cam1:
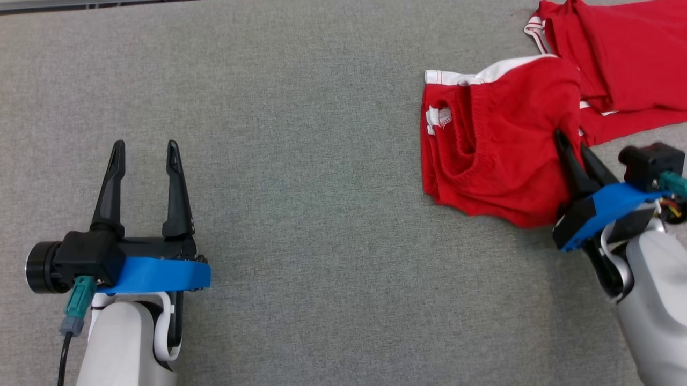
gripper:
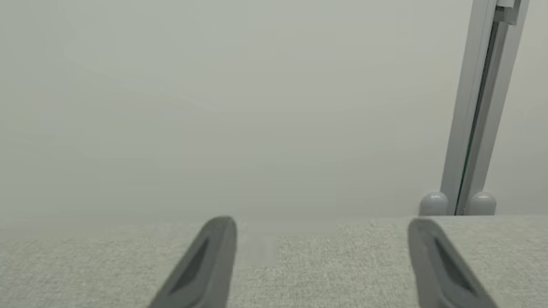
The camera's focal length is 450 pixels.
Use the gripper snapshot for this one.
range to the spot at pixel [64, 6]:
541 mm
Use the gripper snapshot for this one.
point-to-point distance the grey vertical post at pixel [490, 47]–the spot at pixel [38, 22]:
529 mm
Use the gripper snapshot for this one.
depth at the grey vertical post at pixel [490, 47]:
557 mm
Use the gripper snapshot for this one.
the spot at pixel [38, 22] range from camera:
549 mm
